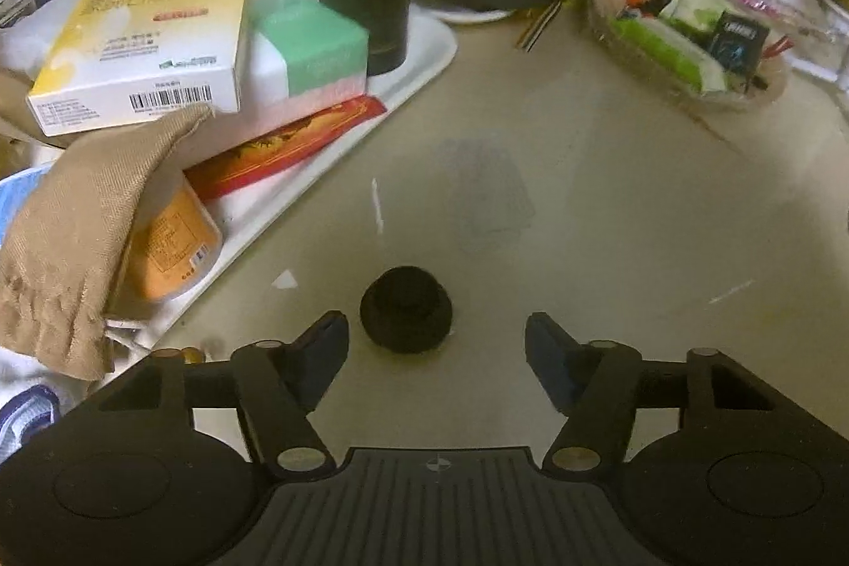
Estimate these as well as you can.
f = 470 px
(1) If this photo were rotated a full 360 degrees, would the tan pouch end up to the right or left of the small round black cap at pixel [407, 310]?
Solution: Left.
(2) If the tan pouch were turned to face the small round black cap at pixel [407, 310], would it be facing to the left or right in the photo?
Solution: Right.
